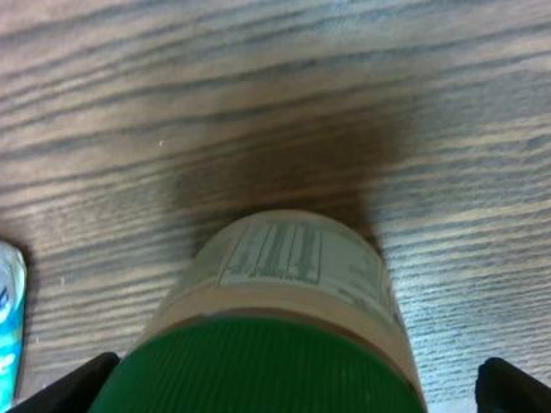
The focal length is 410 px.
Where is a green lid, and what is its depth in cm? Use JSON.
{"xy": [245, 385], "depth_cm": 5.7}
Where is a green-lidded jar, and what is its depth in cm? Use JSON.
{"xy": [267, 369], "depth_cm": 6.0}
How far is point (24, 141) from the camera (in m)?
0.123
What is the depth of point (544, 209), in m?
0.124
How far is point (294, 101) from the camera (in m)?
0.116
